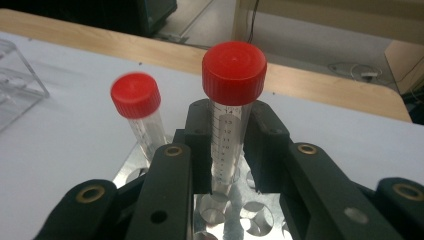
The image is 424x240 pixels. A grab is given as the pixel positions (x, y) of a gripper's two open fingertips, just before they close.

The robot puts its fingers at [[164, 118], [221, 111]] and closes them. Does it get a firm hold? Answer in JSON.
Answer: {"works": false, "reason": "finger_hits_object"}

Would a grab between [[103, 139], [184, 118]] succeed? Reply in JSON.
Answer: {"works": true}

